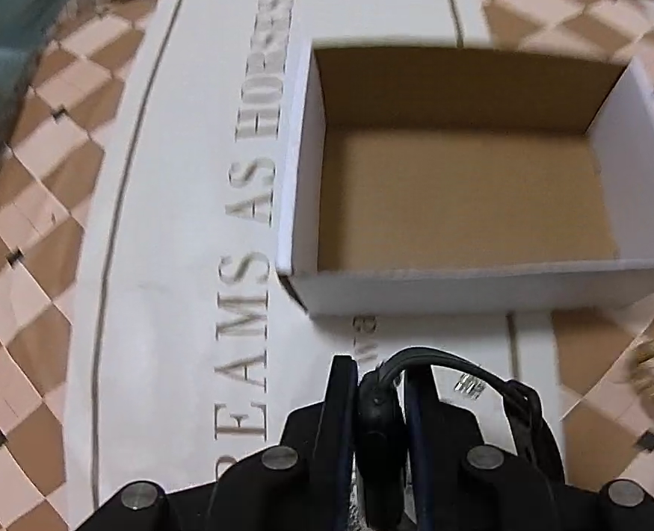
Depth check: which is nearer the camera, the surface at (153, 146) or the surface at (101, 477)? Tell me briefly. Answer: The surface at (101, 477) is the nearer one.
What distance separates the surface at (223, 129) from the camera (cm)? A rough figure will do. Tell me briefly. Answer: 28 centimetres.
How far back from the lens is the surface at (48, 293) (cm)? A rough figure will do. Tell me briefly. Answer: Close to 25 centimetres.
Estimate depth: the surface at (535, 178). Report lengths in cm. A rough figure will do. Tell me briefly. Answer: 24 centimetres or so.
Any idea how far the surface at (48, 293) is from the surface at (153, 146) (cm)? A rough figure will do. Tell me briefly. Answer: They're about 12 centimetres apart.
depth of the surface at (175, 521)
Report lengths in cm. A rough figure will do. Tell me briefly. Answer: Approximately 7 centimetres.
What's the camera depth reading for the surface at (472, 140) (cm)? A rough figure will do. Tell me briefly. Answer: I'd say 26 centimetres.
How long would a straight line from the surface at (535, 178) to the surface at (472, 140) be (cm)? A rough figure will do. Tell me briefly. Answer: Straight line: 4 centimetres.
